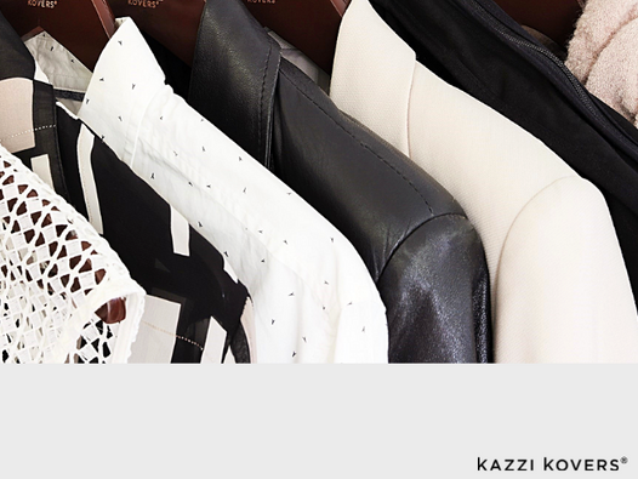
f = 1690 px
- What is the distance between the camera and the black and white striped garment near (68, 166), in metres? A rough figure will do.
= 0.95
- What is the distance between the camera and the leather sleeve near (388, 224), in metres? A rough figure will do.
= 0.92
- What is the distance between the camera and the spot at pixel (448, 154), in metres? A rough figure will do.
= 0.98
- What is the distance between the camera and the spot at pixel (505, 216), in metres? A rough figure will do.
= 0.95
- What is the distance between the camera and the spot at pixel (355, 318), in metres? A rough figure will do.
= 0.90
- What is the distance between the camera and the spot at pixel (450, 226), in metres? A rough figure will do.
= 0.93
